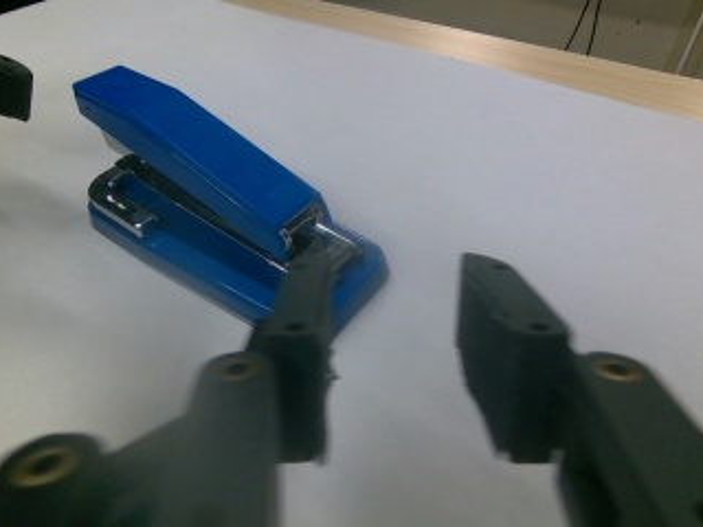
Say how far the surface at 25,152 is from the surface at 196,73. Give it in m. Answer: 0.115 m
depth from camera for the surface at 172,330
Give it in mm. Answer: 167 mm
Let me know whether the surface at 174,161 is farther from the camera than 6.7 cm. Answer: yes
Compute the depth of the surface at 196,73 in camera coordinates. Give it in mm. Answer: 315 mm
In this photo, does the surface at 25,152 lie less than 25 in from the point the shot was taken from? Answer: yes
